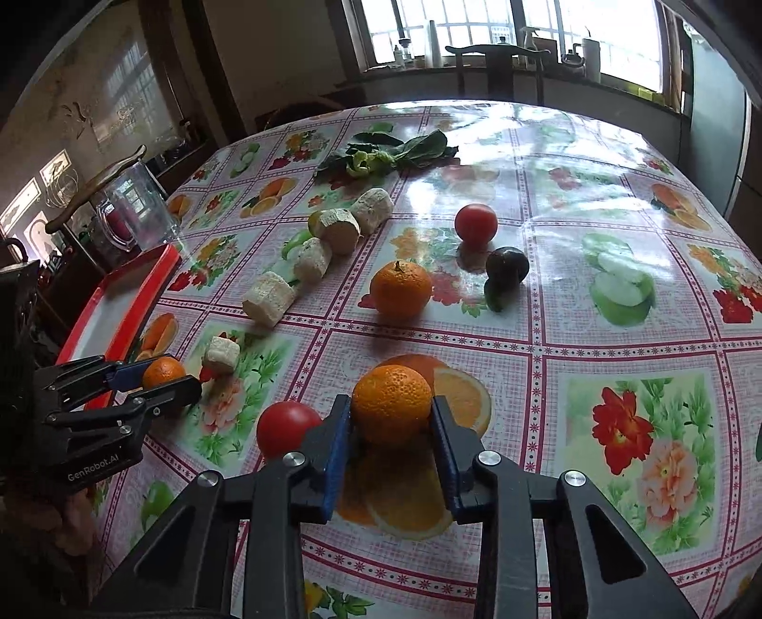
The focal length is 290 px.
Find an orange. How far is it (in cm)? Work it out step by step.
Position in the image: (400, 289)
Edges: (379, 311), (422, 268)
Apparent size = sqrt((422 - 379)^2 + (311 - 268)^2) = 61 px
Physical size: about 3.5 cm
Distance = focal length * physical size / apparent size = 290 * 3.5 / 61 = 16.6 cm
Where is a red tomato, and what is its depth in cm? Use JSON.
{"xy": [284, 422], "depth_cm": 11.5}
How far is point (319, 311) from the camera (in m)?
0.19
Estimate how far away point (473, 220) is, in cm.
18.8
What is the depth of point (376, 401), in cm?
10.8
